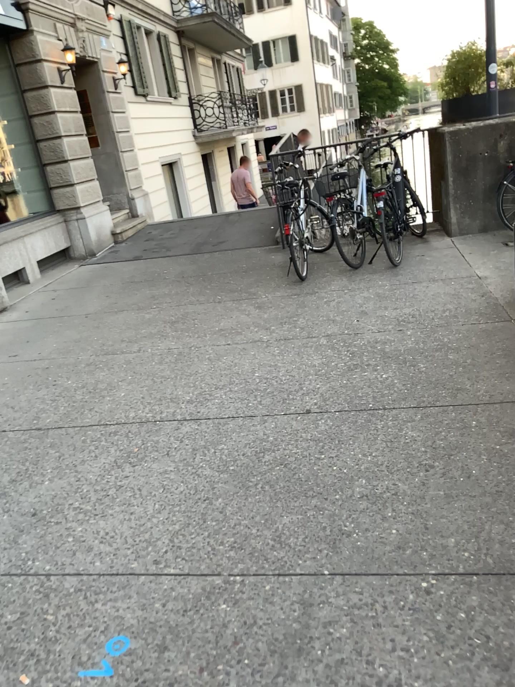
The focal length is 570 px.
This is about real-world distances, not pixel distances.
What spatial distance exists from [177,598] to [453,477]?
45.9 inches

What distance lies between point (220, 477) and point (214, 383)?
103 cm

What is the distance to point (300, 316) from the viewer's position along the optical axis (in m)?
4.45

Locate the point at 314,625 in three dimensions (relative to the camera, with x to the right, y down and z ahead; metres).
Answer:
(0.17, 0.85, 1.72)

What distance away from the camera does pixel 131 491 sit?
8.24ft

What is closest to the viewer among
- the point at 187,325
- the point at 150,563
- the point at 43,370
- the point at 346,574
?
the point at 346,574

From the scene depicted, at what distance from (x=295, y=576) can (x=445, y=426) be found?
3.67 feet

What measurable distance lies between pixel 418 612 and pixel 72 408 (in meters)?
2.40

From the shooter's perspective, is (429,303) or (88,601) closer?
(88,601)

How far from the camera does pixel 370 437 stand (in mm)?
2658

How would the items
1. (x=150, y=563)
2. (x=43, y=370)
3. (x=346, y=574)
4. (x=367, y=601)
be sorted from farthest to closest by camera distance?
(x=43, y=370) > (x=150, y=563) > (x=346, y=574) > (x=367, y=601)

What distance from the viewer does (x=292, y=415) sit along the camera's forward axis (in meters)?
2.96

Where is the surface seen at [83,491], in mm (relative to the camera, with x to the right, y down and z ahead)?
(-788, 672, 2562)

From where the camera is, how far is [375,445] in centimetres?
259

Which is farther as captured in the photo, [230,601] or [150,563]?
[150,563]

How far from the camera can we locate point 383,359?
345 centimetres

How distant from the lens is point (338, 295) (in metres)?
4.84

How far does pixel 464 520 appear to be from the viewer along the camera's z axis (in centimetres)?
205

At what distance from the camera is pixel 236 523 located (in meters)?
2.21

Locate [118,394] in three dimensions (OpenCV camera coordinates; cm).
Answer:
(-87, 33, 355)

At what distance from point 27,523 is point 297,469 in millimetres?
1170

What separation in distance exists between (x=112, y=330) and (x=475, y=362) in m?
2.94

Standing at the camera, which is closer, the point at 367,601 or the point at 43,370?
the point at 367,601
